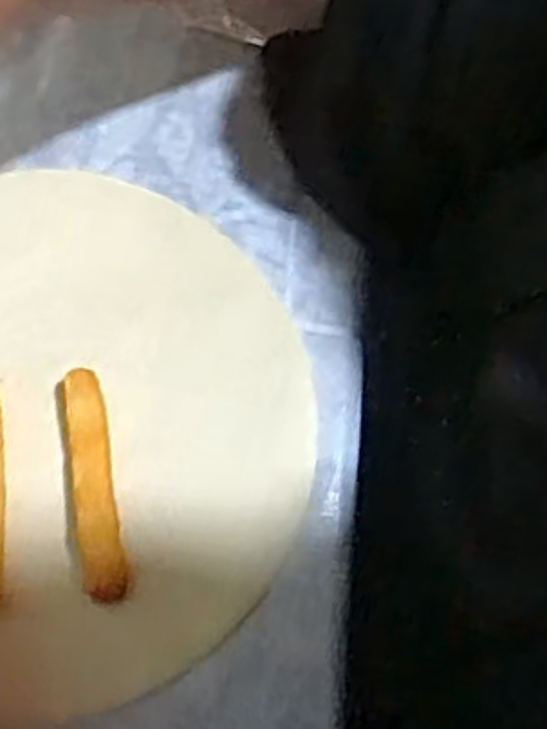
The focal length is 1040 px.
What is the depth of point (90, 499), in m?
0.322
